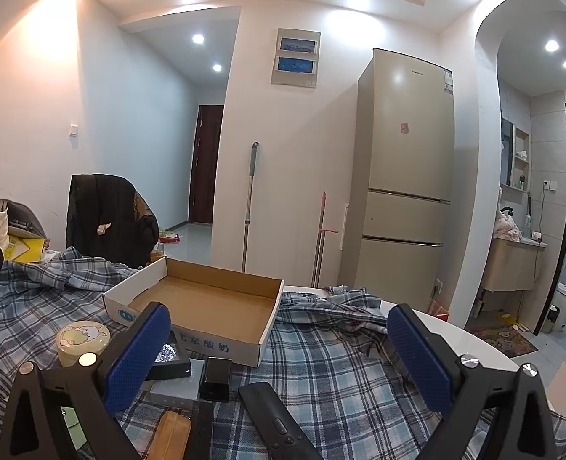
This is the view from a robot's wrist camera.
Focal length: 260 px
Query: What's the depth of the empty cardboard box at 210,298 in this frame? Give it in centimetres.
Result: 43.0 cm or so.
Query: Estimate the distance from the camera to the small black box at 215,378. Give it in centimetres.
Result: Looks like 21.9 cm.
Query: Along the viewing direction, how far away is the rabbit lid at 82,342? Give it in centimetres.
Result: Depth: 18.8 cm.
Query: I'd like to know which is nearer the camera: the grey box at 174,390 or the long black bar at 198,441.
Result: The long black bar is nearer the lens.
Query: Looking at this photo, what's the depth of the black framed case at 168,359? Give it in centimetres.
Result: The depth is 22.5 cm.
